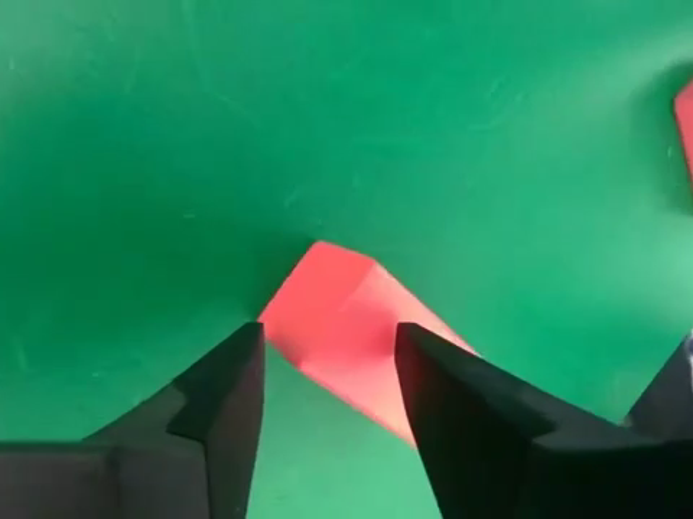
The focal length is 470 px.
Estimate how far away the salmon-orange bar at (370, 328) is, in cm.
11.2
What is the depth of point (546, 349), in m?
0.197
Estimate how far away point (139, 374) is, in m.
0.128
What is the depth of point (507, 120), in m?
0.159
